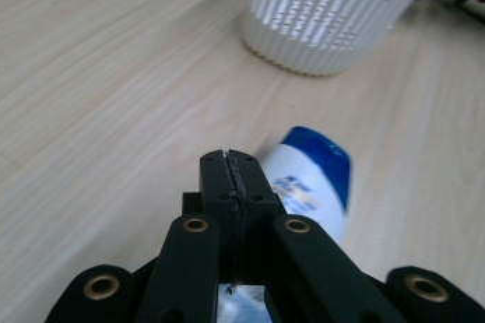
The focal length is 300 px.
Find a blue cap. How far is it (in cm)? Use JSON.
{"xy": [329, 155], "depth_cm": 17.1}
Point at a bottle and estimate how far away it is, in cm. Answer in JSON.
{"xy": [305, 165], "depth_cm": 16.3}
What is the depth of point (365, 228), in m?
0.190
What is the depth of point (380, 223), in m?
0.194
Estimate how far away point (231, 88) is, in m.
0.234
